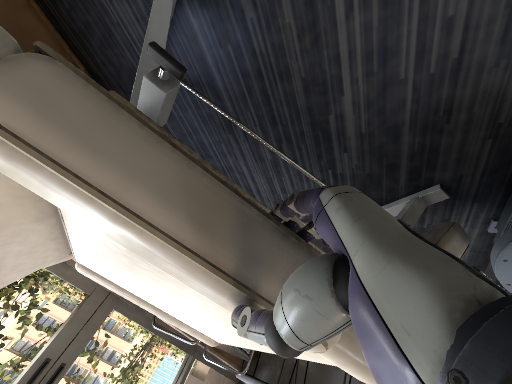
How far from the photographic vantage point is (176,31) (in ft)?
2.388

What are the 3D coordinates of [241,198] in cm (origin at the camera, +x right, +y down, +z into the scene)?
(-1.2, 0.5, 19.2)

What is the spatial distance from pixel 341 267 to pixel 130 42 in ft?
3.360

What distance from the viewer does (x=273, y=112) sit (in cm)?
80.1

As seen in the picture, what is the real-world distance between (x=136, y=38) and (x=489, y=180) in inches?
47.63

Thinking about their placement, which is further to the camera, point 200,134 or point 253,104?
point 200,134

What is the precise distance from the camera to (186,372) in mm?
1622

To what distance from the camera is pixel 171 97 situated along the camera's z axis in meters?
0.329

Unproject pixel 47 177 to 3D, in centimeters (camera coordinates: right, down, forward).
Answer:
(-12.1, -0.8, 13.6)

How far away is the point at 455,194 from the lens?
766 millimetres

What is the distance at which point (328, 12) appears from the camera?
22.06 inches

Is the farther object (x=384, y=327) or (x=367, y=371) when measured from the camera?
(x=367, y=371)

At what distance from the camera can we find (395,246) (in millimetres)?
79

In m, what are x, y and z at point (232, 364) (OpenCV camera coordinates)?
(-0.197, 1.449, 1.962)

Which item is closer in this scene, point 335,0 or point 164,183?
point 164,183

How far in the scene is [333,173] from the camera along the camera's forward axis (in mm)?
888

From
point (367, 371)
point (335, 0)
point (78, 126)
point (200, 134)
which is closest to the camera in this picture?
point (78, 126)

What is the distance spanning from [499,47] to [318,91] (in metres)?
0.387

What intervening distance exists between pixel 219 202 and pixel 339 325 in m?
0.110

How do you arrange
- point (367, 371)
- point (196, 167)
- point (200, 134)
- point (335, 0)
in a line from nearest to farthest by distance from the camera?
point (196, 167) < point (367, 371) < point (335, 0) < point (200, 134)

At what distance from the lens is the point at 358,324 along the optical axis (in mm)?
76

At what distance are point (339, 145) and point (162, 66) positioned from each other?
2.113ft

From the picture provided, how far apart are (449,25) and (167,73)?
1.974ft
